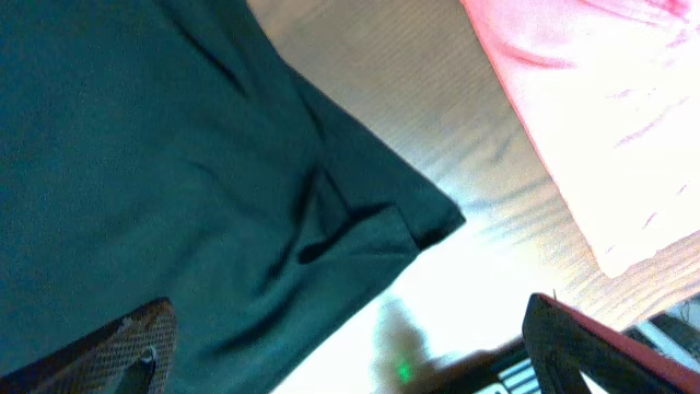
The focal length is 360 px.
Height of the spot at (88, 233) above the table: 0.0 centimeters.
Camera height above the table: 27.9 centimeters.
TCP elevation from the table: 20.5 centimeters.
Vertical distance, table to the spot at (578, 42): 1.5 centimeters.
